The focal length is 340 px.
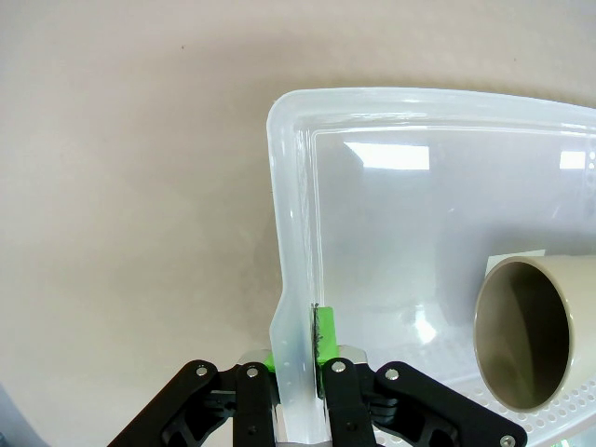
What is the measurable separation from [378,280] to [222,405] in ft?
0.369

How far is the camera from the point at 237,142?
16.5 cm

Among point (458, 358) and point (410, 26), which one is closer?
point (410, 26)

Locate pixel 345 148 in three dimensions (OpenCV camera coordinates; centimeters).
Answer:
(2.3, -3.8, 15.7)

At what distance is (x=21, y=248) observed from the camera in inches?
7.52

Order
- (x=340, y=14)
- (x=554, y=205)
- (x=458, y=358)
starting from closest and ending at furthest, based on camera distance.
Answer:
1. (x=340, y=14)
2. (x=554, y=205)
3. (x=458, y=358)

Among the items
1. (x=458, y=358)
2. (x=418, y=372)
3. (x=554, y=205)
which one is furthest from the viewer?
(x=458, y=358)

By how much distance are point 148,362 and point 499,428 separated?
9.16 inches

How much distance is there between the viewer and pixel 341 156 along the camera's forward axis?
0.158m

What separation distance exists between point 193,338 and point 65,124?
160mm

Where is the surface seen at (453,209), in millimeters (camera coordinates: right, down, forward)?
(84, -10, 168)

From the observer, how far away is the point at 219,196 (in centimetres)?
17.5

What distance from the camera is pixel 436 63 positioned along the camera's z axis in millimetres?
148

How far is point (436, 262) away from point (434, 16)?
133 mm

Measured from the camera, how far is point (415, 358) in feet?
0.660

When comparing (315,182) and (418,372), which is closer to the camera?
(418,372)

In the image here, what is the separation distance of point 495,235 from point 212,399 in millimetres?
168

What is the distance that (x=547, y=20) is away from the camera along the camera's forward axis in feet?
0.431

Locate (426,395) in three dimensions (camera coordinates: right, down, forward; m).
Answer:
(0.037, 0.047, 0.083)

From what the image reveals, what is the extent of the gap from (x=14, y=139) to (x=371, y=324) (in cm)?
26.1

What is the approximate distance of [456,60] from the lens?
147 mm

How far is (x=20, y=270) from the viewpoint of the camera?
0.650 ft

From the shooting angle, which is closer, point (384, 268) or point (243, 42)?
point (243, 42)
